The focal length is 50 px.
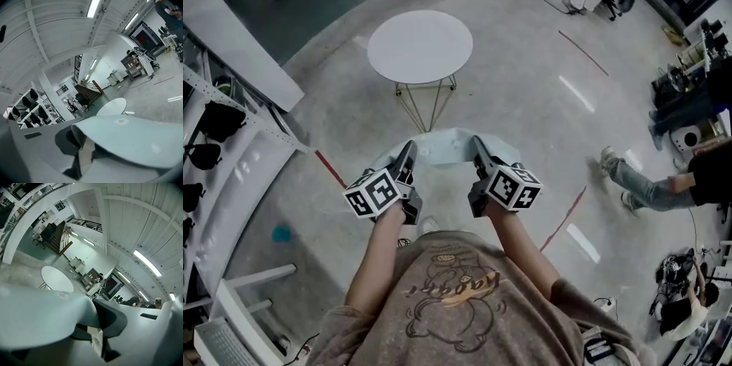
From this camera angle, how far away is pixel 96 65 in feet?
14.686

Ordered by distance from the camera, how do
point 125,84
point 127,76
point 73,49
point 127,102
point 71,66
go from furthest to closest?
point 71,66 > point 127,76 > point 125,84 > point 73,49 > point 127,102

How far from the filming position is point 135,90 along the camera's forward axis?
5.652 ft

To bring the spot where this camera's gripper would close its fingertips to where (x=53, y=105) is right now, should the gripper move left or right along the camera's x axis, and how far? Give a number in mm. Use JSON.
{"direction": "left", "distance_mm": 1103}

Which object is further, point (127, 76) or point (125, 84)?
point (127, 76)

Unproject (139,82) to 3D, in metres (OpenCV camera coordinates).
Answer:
(2.110, -0.416, 1.950)

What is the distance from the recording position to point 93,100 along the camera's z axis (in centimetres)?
385.0

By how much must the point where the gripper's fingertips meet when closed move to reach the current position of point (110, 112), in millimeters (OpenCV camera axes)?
(254, 213, 541)

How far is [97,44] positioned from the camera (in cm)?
241.9

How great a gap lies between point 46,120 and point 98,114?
1.184m

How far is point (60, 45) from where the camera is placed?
4.576 ft

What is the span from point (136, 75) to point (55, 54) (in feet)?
12.930

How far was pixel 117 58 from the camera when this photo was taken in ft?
9.169

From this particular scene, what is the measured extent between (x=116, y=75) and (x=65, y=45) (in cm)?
310.1

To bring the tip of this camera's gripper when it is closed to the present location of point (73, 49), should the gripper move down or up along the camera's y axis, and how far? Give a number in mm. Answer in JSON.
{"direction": "up", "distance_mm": 1862}

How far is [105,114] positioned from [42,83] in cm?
189.3

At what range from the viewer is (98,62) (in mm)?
4122

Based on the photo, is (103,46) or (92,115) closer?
(92,115)

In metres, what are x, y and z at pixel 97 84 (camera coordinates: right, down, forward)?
(0.443, -0.496, 4.036)

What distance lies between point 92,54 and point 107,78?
6.656 feet

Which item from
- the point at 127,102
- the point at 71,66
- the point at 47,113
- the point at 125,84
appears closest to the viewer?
the point at 47,113

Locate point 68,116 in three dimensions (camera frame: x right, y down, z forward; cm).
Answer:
(-63.8, 71.5, 138.5)

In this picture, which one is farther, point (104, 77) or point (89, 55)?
point (104, 77)

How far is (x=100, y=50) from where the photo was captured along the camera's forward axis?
3218 mm

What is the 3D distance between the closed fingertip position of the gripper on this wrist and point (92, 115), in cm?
210.9

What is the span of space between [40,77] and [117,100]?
2171mm

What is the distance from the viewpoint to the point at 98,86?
159.21 inches
